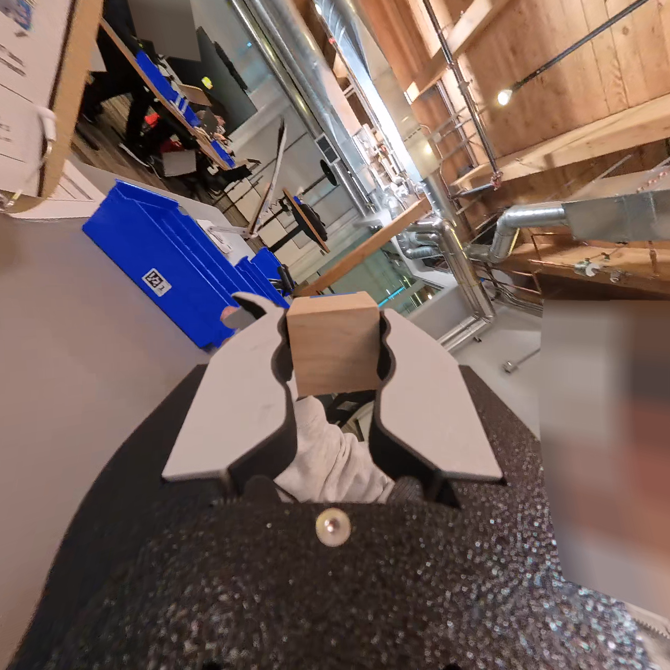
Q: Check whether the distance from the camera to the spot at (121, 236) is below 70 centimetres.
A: Yes
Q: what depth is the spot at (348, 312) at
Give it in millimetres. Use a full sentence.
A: In this image, the depth of the spot at (348, 312) is roughly 116 millimetres.
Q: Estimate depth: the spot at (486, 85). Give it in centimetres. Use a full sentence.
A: Along the camera's viewing axis, the spot at (486, 85) is 285.5 centimetres out.
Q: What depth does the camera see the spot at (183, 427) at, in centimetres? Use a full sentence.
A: The depth of the spot at (183, 427) is 7.1 centimetres.
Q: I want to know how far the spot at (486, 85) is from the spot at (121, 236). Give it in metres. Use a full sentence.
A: The distance from the spot at (486, 85) to the spot at (121, 236) is 3.865 metres.
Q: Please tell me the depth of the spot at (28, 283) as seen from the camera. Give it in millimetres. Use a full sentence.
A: The camera sees the spot at (28, 283) at a depth of 316 millimetres.
